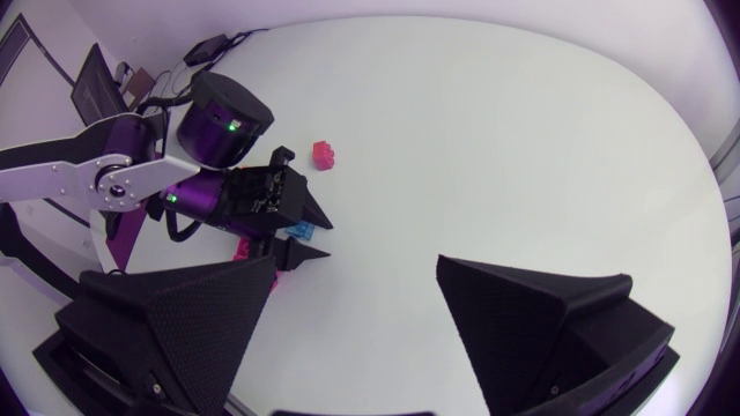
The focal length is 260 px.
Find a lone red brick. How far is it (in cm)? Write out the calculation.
Location: (322, 155)
Endpoints: (322, 141), (322, 170)
Apparent span = 170 - 141 = 29 px
Real span: about 4.3 cm
Depth = focal length * real span / apparent span = 260 * 4.3 / 29 = 38.6 cm
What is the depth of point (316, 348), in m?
0.28
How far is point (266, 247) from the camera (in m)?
0.24
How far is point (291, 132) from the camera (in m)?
0.46
